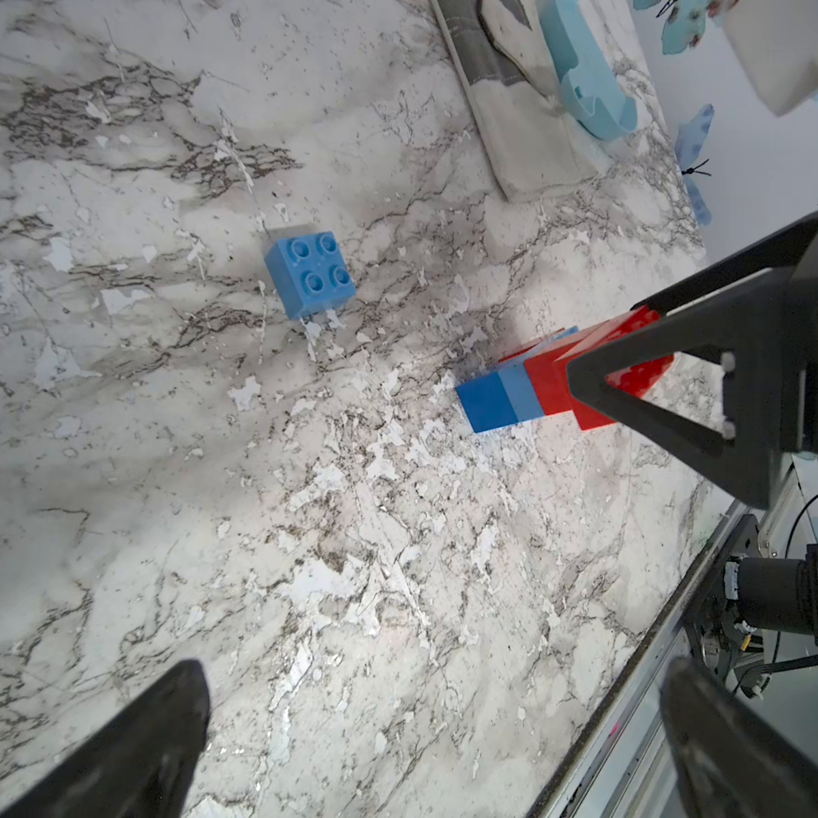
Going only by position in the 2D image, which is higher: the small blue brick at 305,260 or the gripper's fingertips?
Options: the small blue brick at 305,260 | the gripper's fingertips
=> the small blue brick at 305,260
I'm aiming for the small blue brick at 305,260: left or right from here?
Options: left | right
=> left
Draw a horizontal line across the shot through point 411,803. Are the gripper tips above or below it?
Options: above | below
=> above
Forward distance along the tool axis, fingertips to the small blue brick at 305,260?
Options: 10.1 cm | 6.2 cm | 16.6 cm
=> 16.6 cm
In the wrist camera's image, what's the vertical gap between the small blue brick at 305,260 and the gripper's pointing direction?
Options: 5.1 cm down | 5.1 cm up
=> 5.1 cm up
